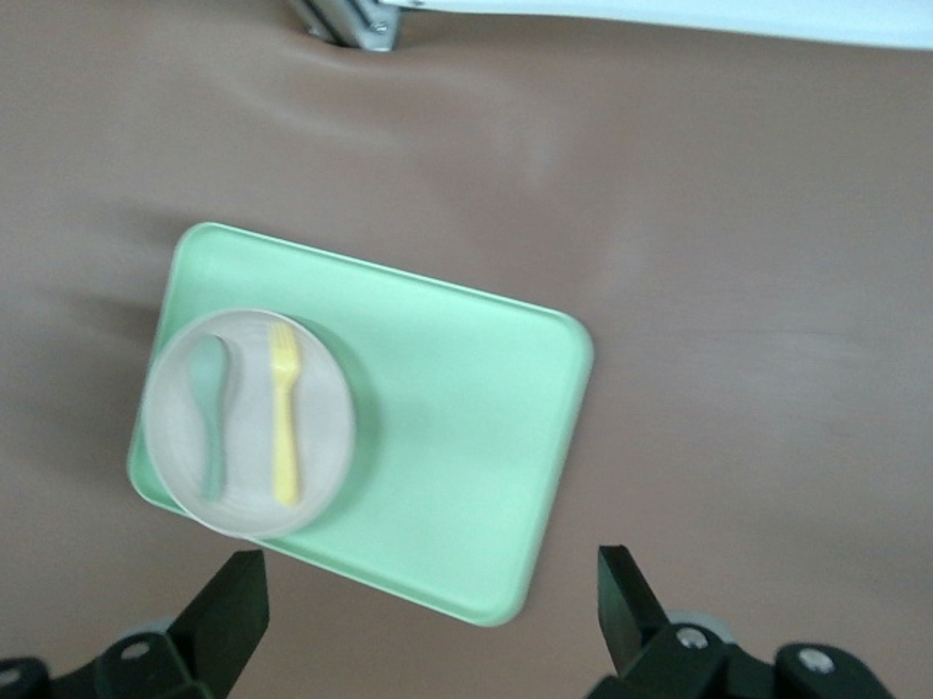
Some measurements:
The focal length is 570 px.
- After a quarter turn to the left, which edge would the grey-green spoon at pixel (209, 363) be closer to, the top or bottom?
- Bottom
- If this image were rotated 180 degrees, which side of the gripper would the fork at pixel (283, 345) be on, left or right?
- Right
